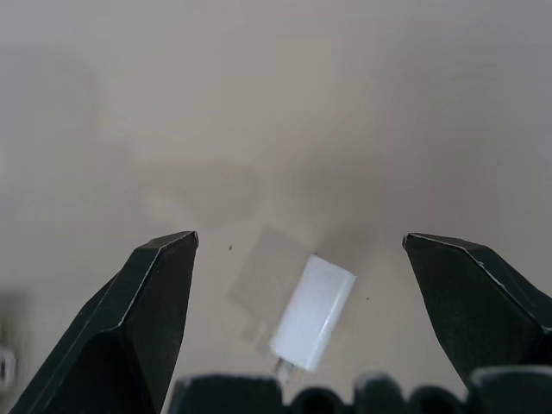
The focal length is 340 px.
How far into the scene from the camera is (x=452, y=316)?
79mm

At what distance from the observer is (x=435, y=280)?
0.087 m

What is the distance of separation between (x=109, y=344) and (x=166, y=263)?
0.021 metres

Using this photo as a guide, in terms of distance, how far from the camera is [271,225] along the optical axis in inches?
7.10

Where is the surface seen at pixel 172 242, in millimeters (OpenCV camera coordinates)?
(-24, 9, 83)

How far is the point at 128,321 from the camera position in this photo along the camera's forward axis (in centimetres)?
5.9

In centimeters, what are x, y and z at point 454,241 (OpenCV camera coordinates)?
(4.5, 0.9, 8.4)

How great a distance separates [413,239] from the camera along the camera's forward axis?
10.0cm

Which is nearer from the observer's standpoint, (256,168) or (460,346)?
(460,346)

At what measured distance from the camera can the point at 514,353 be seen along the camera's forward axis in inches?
2.43

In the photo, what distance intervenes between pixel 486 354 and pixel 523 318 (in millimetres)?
14

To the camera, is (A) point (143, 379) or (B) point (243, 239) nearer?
(A) point (143, 379)

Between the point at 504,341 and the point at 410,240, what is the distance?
4.1 centimetres

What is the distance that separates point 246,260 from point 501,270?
0.126 metres

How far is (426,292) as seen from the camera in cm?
9.2

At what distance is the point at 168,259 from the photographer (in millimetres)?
77

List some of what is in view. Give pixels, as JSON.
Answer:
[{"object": "white charger", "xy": [312, 310]}]
